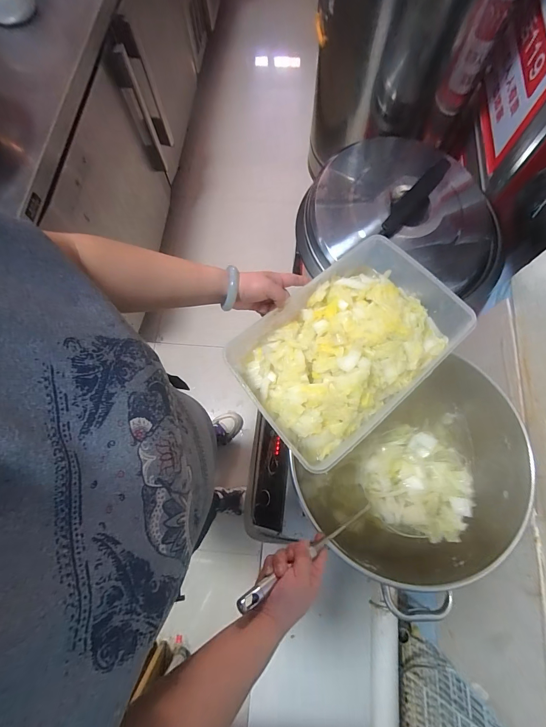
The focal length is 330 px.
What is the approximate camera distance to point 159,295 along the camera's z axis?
0.45 meters

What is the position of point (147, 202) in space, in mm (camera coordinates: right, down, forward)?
(-565, -725, 1467)

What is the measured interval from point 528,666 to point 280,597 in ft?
1.76

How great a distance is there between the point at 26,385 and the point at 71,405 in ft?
0.10

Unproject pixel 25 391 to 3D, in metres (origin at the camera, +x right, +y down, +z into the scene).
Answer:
(-0.155, 0.018, 0.204)

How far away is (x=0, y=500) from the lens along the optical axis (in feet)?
0.59

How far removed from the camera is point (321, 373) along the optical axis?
1.678 feet

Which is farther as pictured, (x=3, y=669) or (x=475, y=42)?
(x=475, y=42)

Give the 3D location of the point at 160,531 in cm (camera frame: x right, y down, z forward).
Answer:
(-8.4, 12.5, 24.3)

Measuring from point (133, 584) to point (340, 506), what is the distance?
0.54m

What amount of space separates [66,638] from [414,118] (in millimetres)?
1123

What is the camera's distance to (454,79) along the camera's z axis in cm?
74.6

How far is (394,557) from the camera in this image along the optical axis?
0.61 metres

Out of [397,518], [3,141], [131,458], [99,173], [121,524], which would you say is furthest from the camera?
[99,173]

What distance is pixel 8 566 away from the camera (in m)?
0.17

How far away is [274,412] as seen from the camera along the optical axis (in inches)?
21.03

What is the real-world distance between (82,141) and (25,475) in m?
1.13

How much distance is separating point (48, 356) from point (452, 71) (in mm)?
987

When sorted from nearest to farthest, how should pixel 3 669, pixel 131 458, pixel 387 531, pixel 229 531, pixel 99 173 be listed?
pixel 3 669 → pixel 131 458 → pixel 387 531 → pixel 99 173 → pixel 229 531

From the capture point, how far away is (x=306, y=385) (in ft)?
1.70

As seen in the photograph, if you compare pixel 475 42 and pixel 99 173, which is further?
pixel 99 173

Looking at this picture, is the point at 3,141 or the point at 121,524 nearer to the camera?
the point at 121,524

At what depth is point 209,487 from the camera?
0.41 meters
